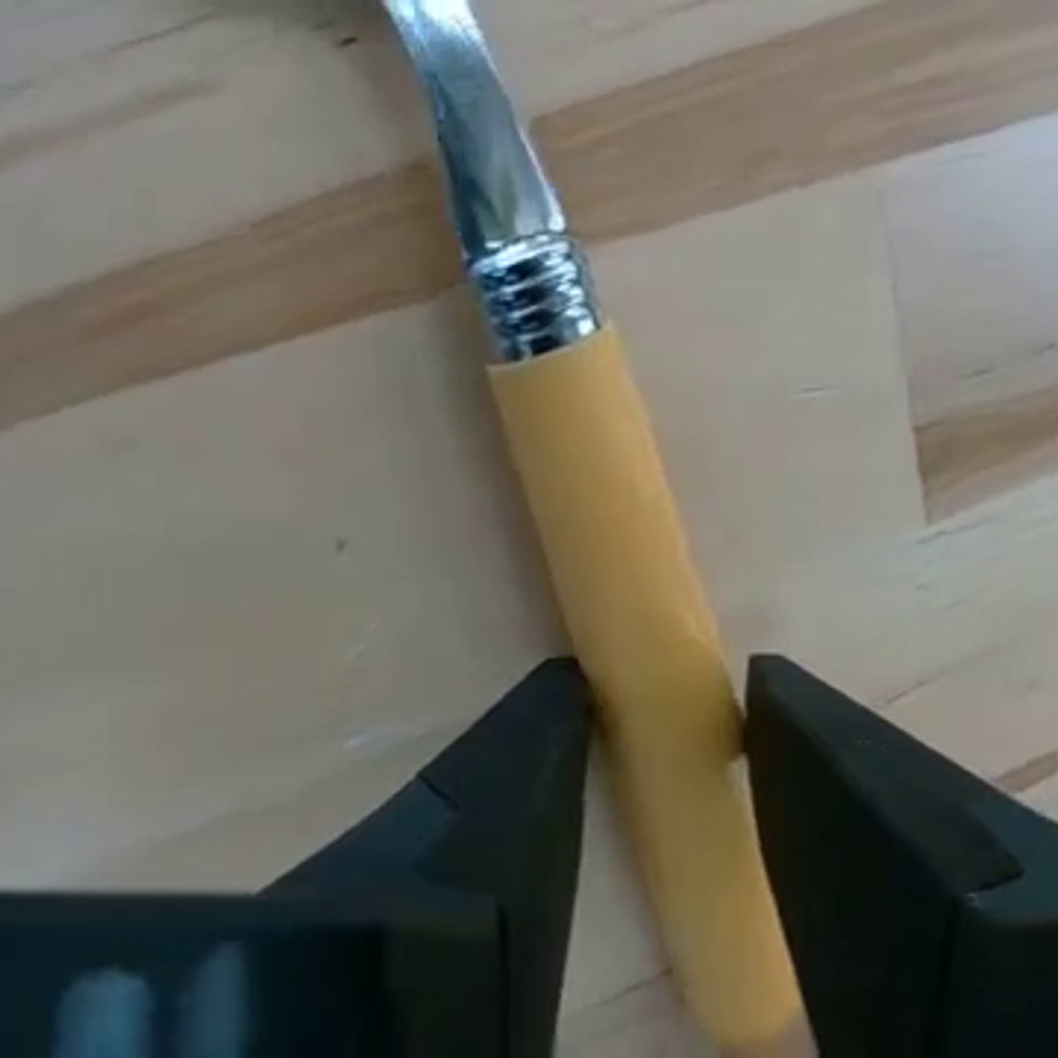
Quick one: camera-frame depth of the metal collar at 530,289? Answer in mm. 87 mm
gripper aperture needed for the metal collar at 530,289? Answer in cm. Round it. 1 cm
